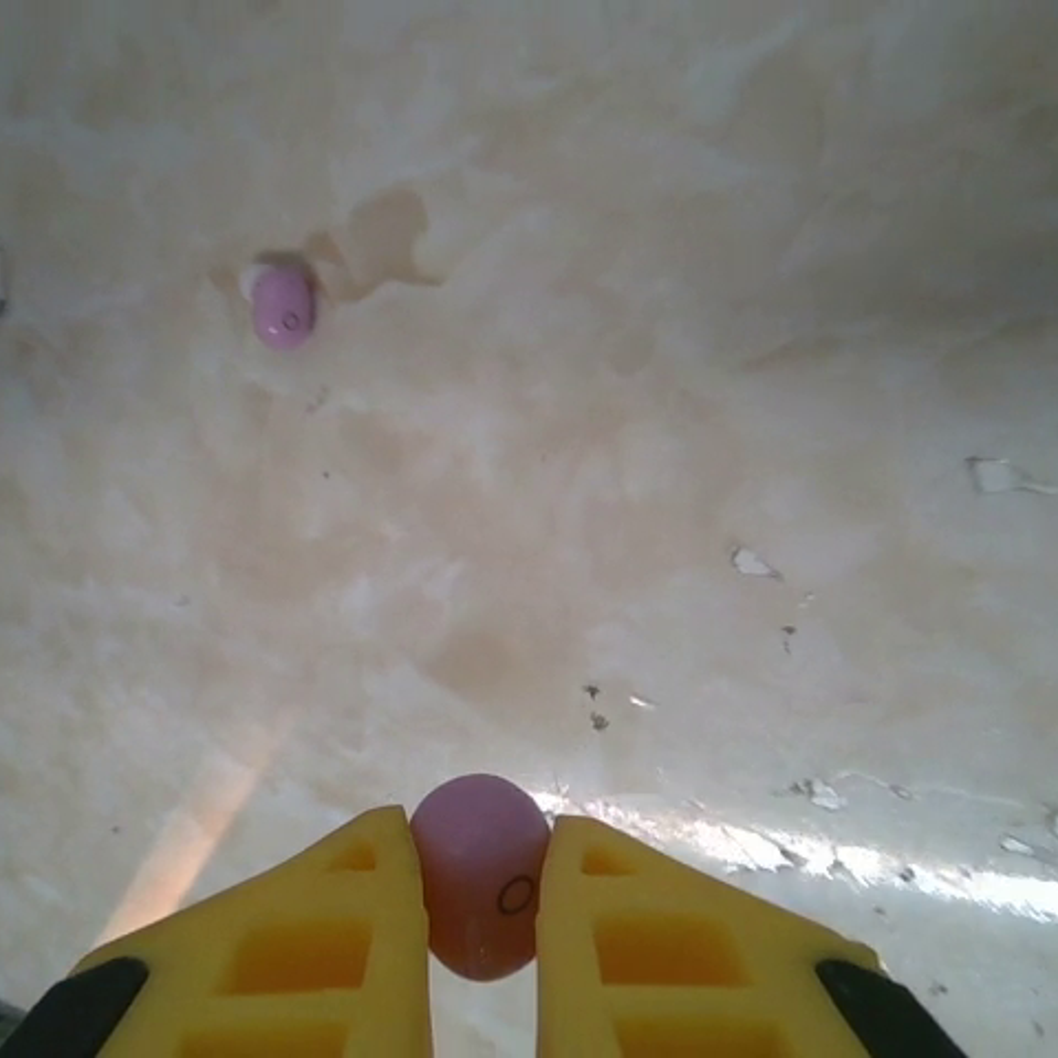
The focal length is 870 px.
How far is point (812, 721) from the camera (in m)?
0.195
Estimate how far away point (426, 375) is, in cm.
23.0
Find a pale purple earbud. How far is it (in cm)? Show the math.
Pixel: (481, 869)
Edges: (471, 774), (504, 976)
Size in the image = √((504 − 471)² + (976 − 774)²) = 205 px
Physical size ≈ 2.0 cm
Distance = focal length × physical size ÷ size in the image = 870 × 2.0 ÷ 205 = 8.5 cm
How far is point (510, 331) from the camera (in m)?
0.218
